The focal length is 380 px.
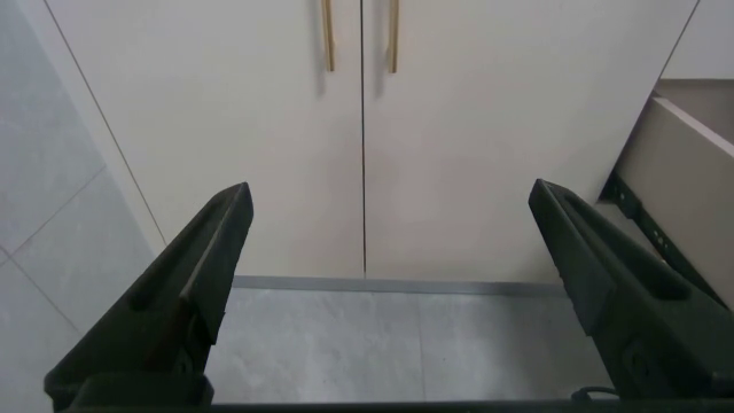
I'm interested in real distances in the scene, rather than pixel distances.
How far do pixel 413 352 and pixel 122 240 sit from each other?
0.63 m

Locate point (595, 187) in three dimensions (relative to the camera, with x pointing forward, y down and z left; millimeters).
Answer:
(647, -45, -398)

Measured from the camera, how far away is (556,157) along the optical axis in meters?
0.61

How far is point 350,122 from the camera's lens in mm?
584

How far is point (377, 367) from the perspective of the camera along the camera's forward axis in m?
0.81

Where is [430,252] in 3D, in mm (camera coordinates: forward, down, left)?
(774, 81, -132)

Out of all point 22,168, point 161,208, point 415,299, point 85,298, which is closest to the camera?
point 22,168

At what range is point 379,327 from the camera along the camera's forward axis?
88.3cm

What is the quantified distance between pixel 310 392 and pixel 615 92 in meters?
0.76

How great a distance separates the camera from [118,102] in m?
0.57

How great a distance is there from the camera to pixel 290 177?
0.65 m

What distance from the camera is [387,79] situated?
1.764ft

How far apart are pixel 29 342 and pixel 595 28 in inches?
34.81

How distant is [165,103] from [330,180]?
0.28m

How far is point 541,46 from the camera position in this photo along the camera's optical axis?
49.9 cm

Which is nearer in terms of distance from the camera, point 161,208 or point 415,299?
point 161,208

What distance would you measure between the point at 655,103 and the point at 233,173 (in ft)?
2.21

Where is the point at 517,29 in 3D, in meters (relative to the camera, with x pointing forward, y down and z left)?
(0.486, -0.241, -0.198)

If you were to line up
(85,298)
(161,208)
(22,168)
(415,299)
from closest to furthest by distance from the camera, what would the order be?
(22,168), (85,298), (161,208), (415,299)

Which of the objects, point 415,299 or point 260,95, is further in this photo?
point 415,299

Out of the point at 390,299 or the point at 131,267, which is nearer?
the point at 131,267

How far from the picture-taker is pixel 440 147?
0.61 m

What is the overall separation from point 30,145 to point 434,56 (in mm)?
568
